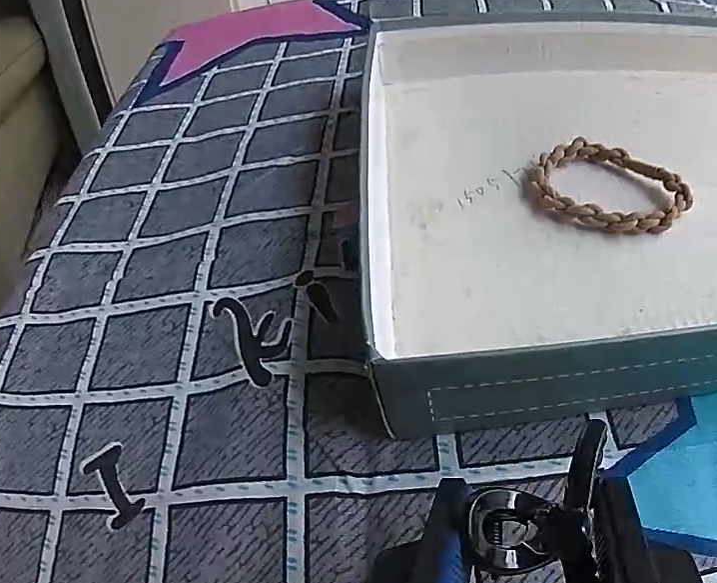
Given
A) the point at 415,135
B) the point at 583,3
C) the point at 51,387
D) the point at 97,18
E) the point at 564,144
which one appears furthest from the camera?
the point at 97,18

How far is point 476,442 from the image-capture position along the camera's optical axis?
0.162m

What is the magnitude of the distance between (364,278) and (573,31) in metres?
0.204

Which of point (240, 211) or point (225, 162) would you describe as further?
point (225, 162)

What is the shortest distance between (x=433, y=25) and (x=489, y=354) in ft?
0.687

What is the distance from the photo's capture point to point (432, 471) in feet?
0.516

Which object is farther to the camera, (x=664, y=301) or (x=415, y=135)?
(x=415, y=135)

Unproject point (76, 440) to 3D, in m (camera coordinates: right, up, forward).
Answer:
(-0.098, -0.046, 0.190)

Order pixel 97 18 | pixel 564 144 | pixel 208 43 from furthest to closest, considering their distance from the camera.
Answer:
pixel 97 18, pixel 208 43, pixel 564 144

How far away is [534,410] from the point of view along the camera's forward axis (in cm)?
15.6

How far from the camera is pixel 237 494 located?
16.3 centimetres

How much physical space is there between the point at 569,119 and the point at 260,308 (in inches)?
6.28

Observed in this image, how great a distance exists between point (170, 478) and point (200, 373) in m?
0.038

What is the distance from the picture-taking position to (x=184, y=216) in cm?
26.2

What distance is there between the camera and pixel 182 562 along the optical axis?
6.02 inches

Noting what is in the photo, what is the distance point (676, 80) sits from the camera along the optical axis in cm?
28.0

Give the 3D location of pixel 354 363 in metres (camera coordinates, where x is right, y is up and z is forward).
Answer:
(-0.002, -0.021, 0.186)

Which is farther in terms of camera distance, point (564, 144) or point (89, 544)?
point (564, 144)

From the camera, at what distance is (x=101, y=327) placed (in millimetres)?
223

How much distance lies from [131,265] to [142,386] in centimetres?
6.5

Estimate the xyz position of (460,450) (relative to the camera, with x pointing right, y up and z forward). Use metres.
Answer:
(0.027, -0.043, 0.160)

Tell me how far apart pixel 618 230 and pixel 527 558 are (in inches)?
5.21

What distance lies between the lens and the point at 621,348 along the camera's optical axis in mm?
136
